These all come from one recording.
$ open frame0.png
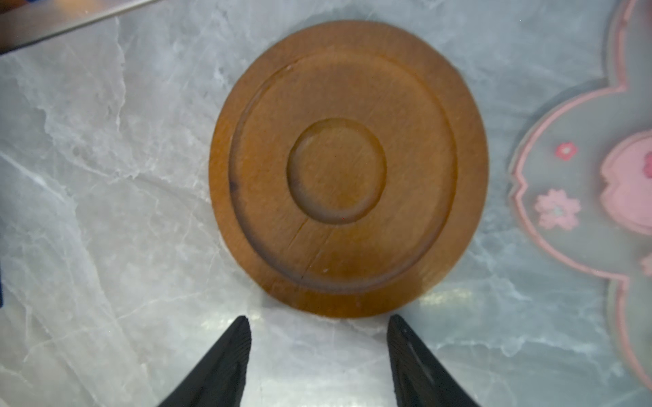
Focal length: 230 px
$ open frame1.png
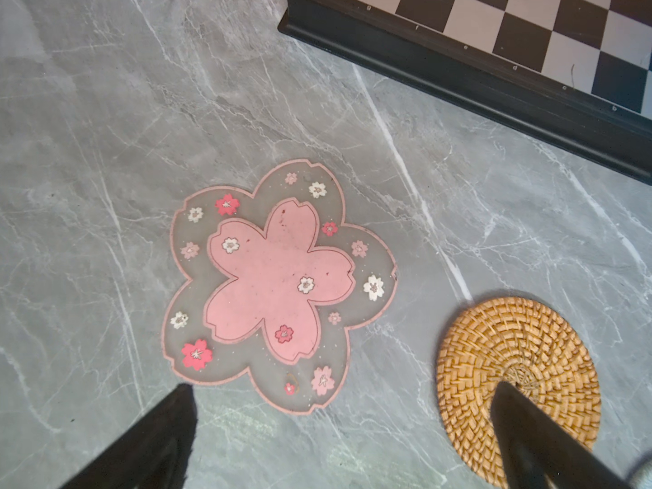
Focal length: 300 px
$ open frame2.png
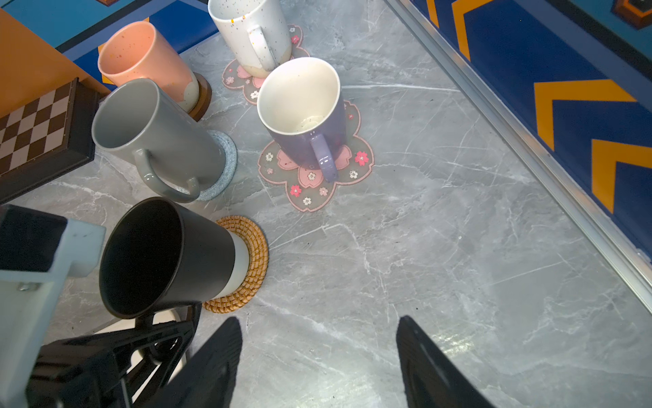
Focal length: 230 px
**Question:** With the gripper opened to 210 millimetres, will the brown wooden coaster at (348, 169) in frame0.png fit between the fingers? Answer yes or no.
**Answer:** Yes.

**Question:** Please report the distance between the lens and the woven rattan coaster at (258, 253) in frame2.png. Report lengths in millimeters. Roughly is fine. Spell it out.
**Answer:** Two hundred seventy-four millimetres.

